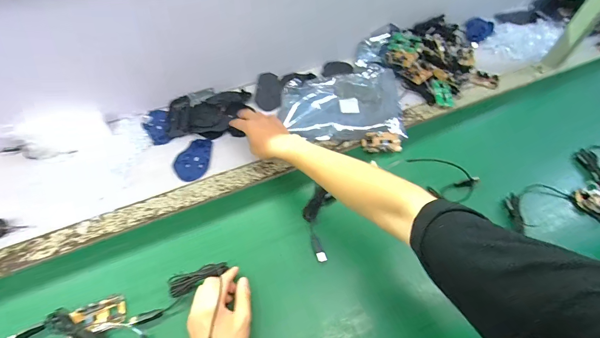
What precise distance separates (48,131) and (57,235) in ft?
0.814

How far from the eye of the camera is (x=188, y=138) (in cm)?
67.0

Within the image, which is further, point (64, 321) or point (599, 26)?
point (599, 26)

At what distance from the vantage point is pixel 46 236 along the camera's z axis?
0.527 meters

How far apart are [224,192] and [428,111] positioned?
526mm

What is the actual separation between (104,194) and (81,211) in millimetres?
46

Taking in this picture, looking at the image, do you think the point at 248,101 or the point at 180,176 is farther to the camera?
the point at 248,101

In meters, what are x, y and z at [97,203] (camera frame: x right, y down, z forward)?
(-0.384, 0.065, 0.563)

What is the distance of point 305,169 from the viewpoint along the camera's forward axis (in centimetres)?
49.9

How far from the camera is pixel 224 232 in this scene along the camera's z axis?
0.633 metres

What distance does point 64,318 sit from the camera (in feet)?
1.433

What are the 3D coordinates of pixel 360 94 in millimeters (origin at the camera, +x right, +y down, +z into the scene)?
(153, -189, 752)

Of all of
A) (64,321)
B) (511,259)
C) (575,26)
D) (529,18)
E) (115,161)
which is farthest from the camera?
(529,18)

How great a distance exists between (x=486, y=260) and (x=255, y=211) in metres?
0.454

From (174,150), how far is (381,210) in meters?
0.468

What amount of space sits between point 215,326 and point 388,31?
0.848m

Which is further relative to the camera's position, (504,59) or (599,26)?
(599,26)

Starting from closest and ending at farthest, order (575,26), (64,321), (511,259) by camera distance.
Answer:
(511,259) < (64,321) < (575,26)

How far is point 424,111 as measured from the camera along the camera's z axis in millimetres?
740

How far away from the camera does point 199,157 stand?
0.639 m

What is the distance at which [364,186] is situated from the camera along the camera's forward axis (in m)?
0.409

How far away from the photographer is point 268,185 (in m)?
0.638

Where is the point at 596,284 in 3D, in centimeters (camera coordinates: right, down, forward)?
(20.7, 8.1, 20.8)
